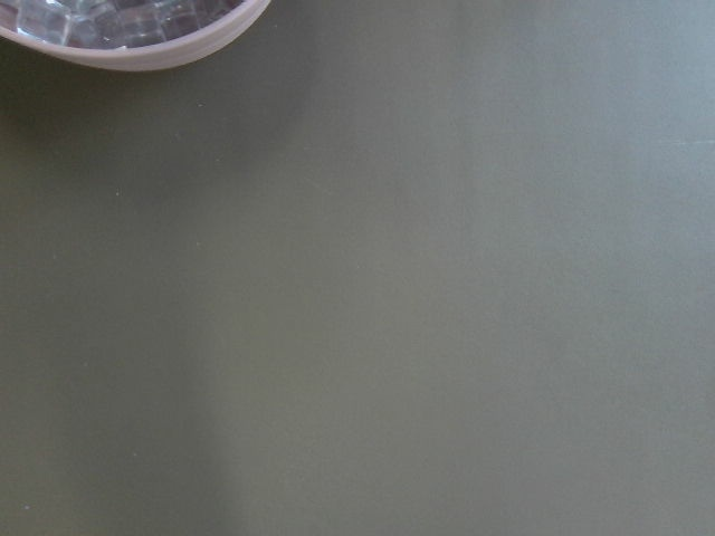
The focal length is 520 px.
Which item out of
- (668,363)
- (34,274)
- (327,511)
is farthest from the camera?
(668,363)

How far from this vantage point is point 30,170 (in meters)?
0.31

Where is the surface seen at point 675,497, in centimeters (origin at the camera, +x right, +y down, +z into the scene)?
(23.2, 17.0, 37.7)

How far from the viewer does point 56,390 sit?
0.32 m

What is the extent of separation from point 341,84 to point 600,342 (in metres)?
0.25

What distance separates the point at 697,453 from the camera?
1.245ft

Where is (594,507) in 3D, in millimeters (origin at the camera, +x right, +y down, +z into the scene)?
(169, 173, 368)

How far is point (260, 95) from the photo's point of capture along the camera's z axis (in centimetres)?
33.2

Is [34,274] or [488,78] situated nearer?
[34,274]

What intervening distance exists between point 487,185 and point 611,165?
9.3 centimetres

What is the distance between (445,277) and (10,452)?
0.29 metres

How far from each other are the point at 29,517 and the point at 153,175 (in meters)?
0.23

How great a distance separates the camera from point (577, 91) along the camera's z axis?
0.36 m

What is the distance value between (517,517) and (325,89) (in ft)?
1.05

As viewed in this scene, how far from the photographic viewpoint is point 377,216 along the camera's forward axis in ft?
1.13

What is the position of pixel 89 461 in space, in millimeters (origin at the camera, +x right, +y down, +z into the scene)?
(-168, 122, 321)

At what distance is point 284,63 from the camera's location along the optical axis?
13.15 inches

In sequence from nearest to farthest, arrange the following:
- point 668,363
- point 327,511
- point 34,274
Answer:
point 34,274 → point 327,511 → point 668,363

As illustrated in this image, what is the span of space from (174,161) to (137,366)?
131 mm

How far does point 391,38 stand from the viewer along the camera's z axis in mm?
343

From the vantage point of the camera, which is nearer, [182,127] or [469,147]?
[182,127]

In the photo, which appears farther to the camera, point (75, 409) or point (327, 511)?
point (327, 511)

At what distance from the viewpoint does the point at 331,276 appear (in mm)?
340
